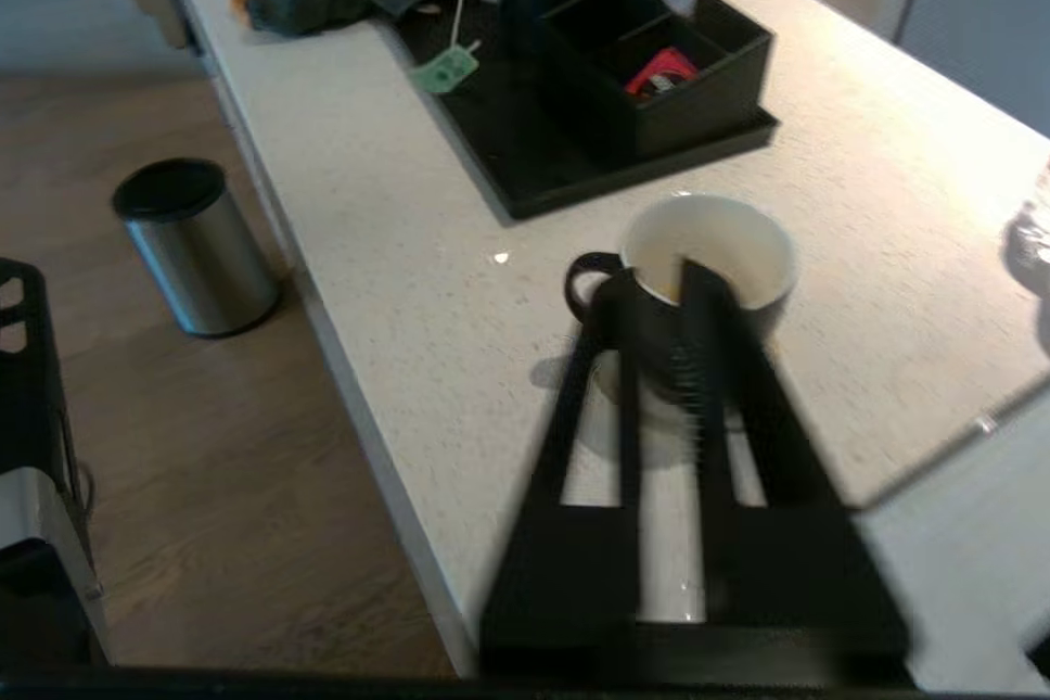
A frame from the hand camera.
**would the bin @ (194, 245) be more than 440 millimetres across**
no

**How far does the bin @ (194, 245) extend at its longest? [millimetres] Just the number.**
382

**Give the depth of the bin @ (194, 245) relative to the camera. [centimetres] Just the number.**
135.3

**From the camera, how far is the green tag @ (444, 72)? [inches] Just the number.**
24.5

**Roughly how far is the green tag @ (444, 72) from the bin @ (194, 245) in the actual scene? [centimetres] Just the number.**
98.3

